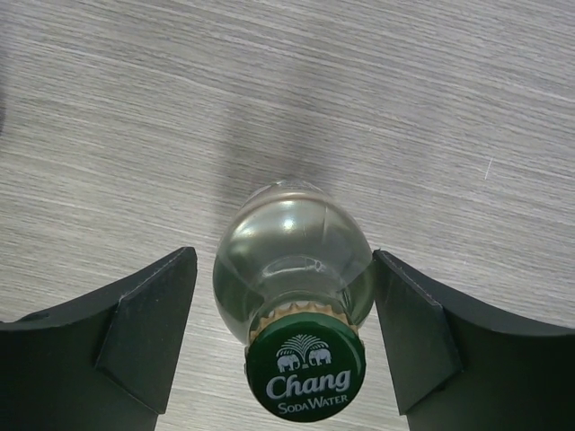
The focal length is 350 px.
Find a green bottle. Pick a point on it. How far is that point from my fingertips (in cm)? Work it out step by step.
Where the fingertips would meet: at (282, 257), depth: about 14.9 cm
Green bottle: at (294, 277), depth: about 10.9 cm
Forward = object depth - fingertip depth = 10.9 - 14.9 = -4.0 cm
Right of the fingertips: about 0.4 cm
Down from the fingertips: about 0.2 cm
Straight-line distance = sqrt(forward^2 + right^2 + down^2) = sqrt((-4.0)^2 + 0.4^2 + 0.2^2) = 4.0 cm
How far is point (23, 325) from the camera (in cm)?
6.1
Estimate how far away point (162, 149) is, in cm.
23.0
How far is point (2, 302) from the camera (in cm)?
24.3
